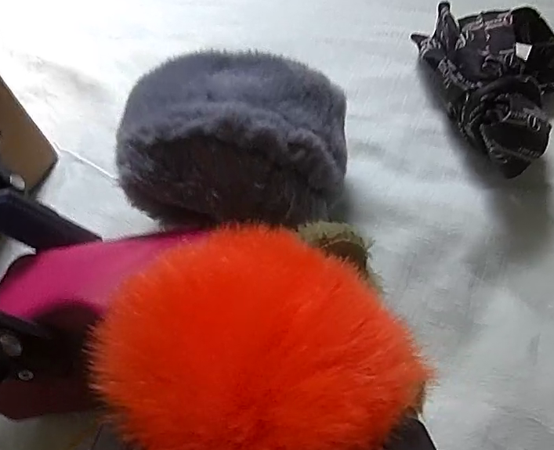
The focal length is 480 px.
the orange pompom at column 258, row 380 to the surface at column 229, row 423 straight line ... 0.009 m
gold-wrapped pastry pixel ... no gold-wrapped pastry in view
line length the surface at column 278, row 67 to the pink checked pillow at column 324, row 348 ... no pink checked pillow in view
